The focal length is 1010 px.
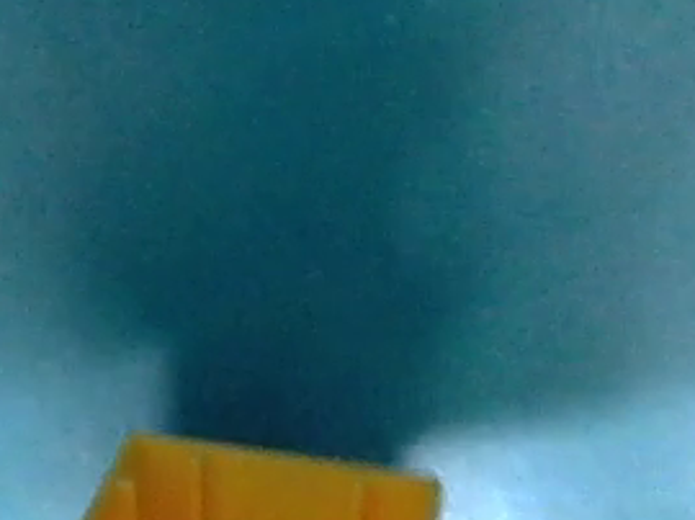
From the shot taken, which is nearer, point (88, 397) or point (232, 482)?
point (232, 482)

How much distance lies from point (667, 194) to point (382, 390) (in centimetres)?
3.5

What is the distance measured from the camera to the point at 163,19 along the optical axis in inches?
3.86

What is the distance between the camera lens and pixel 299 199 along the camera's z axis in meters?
0.10

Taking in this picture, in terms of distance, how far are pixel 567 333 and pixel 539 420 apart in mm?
11

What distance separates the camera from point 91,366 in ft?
0.36

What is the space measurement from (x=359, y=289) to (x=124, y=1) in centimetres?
3.7

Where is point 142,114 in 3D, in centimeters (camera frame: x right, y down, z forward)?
(-2.1, -1.5, 10.1)

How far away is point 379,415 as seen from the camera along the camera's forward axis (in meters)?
0.11

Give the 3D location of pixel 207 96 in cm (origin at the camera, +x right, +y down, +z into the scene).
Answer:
(-1.4, -1.6, 10.0)

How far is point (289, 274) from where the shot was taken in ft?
0.35

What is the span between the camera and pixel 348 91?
0.10 meters

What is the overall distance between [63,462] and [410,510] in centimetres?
4.7

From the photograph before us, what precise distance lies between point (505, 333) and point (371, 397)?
16mm

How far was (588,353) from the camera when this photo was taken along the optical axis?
109 mm

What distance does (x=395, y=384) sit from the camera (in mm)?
110

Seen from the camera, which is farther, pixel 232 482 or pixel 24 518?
pixel 24 518

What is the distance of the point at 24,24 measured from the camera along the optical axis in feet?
0.32

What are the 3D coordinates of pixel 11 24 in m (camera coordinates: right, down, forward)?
(-0.033, -0.023, 0.098)
